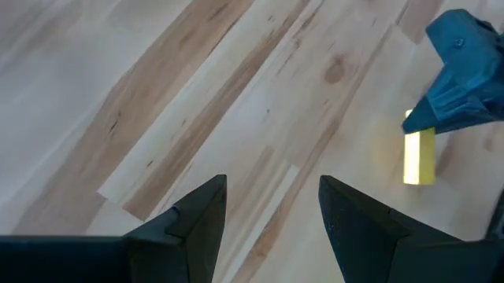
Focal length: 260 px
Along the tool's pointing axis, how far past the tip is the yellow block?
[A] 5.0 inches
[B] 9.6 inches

A

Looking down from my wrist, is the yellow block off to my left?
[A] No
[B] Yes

A

